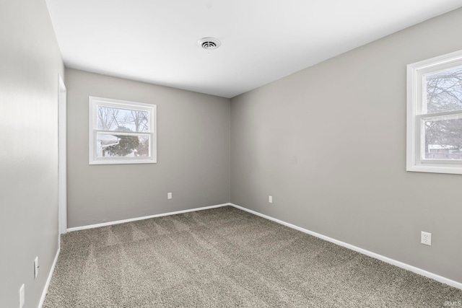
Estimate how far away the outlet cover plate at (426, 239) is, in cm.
214.1
